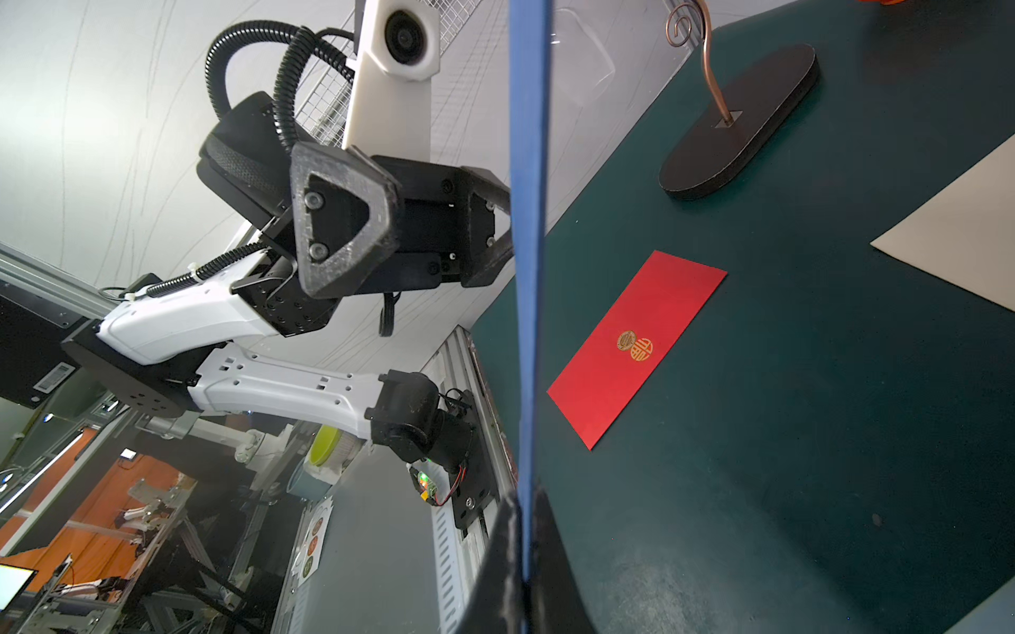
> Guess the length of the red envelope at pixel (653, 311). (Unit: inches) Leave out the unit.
8.0
